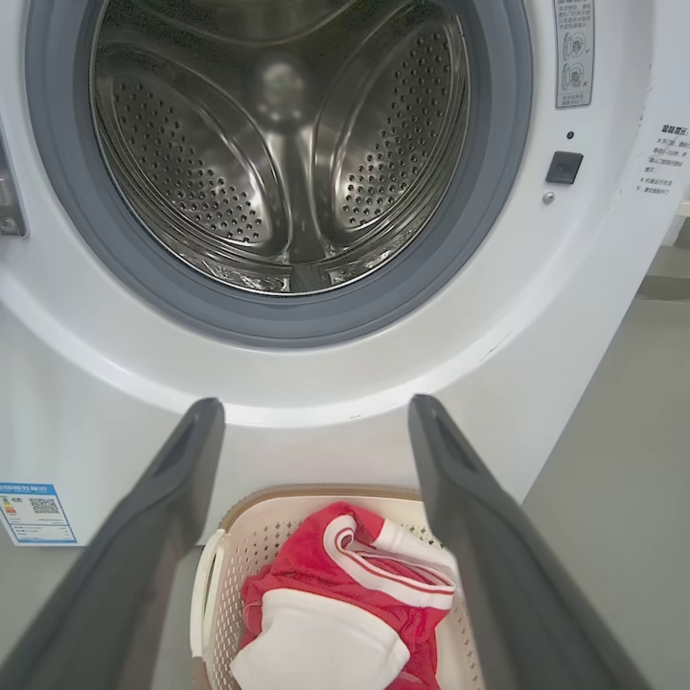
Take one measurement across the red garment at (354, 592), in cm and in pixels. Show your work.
Actual size ≈ 17.6 cm
Edge pixels: (265, 567), (443, 617)
Apparent size = sqrt((443 - 265)^2 + (617 - 567)^2) = 185 px
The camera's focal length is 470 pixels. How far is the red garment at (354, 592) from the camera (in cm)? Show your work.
Distance = focal length * actual size / apparent size = 470 * 17.6 / 185 = 44.7 cm
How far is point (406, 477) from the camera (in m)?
0.495
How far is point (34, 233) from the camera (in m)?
0.344
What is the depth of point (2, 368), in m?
0.388
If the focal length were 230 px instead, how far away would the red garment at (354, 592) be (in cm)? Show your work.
Distance = focal length * actual size / apparent size = 230 * 17.6 / 185 = 21.9 cm
